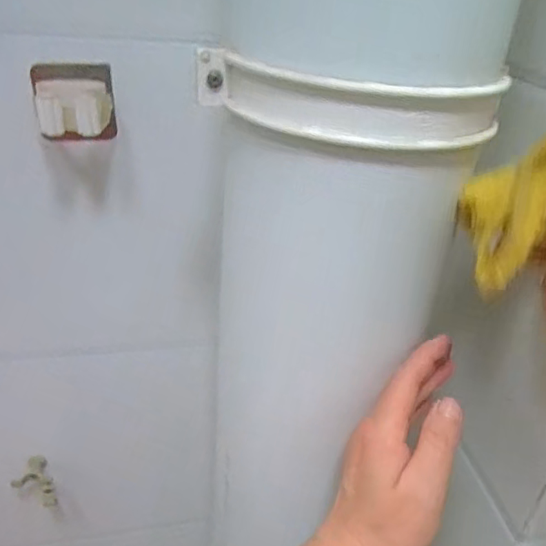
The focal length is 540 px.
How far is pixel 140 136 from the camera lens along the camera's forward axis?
45.6 cm

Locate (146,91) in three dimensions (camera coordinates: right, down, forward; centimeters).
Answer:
(-10.5, -15.1, 44.8)

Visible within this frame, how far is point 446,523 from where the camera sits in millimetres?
887

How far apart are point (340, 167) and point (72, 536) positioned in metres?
0.60

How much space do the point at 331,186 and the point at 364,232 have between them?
4.0 cm

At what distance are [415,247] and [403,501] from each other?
0.17 metres

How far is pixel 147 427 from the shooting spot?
0.68 metres

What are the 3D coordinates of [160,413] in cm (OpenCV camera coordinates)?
(-14.2, 17.8, 68.0)

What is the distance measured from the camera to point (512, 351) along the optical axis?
0.40 m

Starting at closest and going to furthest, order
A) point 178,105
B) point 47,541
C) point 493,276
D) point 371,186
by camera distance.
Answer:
1. point 493,276
2. point 371,186
3. point 178,105
4. point 47,541

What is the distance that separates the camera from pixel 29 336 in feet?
1.85

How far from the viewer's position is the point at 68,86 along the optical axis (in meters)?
0.38

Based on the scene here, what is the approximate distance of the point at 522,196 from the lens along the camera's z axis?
0.31m

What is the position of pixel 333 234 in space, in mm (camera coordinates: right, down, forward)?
(43, -28, 388)

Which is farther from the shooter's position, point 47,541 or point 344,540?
point 47,541

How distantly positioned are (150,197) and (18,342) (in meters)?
0.22

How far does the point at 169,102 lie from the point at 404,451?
332mm

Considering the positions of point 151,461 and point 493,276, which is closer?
point 493,276

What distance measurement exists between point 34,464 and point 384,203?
0.49 meters

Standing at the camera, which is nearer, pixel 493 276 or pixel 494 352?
pixel 493 276

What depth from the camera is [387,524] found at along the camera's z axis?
0.30 meters

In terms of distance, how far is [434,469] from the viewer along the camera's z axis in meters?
0.31

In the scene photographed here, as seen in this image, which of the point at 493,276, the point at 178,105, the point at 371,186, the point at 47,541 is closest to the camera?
the point at 493,276
